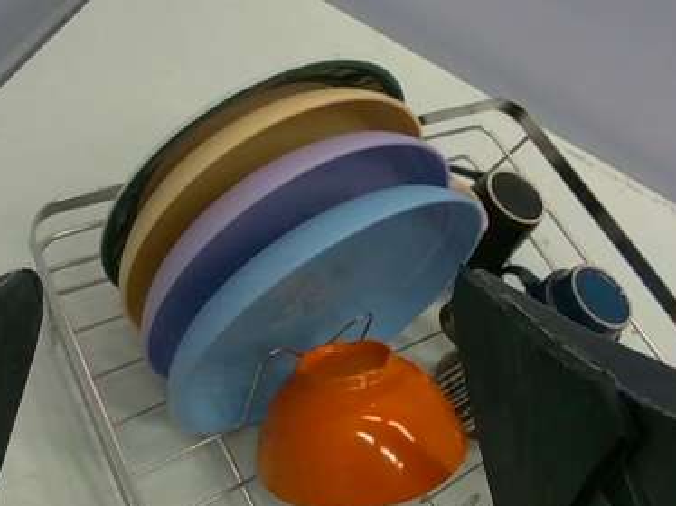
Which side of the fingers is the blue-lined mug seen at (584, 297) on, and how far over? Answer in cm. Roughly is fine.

right 22 cm

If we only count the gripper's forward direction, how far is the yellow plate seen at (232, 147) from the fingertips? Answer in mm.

152 mm

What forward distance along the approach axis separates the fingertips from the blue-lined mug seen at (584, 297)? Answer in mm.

188 mm

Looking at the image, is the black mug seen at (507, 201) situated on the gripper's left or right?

right

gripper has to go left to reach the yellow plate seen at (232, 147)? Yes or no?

yes

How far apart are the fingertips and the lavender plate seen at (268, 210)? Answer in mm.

173 mm

